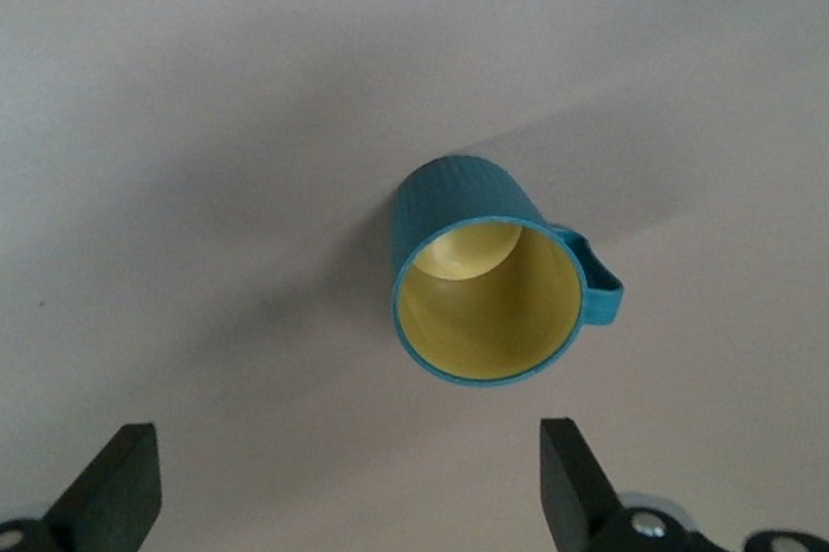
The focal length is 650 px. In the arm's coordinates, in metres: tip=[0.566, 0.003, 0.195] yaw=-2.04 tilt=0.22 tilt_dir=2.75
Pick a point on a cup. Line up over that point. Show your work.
Cup: pixel (497, 284)
Where the gripper would land: (364, 180)
Error right in the image ≈ 0.072 m
Error up in the image ≈ -0.056 m
Image right, in the arm's axes = (cos(yaw), sin(yaw)) = (cos(-2.04), sin(-2.04)) = (-0.452, -0.892)
Image up, in the arm's axes = (-sin(yaw), cos(yaw)) = (0.892, -0.452)
Move = error right × image right + error up × image up = 0.072 × (-0.452, -0.892) + (-0.056) × (0.892, -0.452) = (-0.082, -0.039) m
New position = tip + move = (0.566, 0.003) + (-0.082, -0.039) = (0.484, -0.036) m
Distance to move = √((-0.082)² + (-0.039)²) = 0.091 m
Already lined up (within 0.02 m)? 0.091 ≥ 0.02, so no
